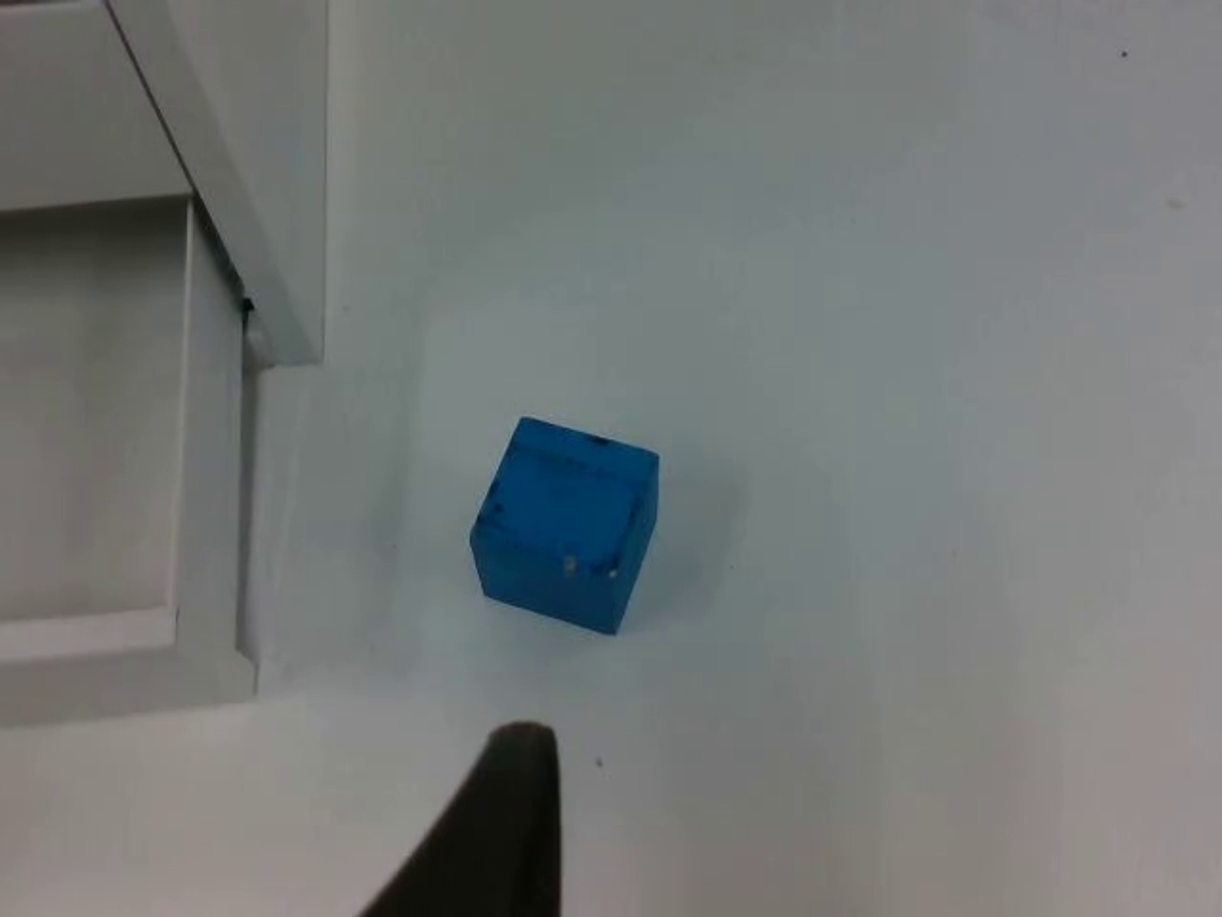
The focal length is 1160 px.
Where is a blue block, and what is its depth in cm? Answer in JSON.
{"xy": [568, 526], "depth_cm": 37.3}
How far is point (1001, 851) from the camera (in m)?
0.37
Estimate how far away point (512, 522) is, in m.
0.38
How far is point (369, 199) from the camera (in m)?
0.52
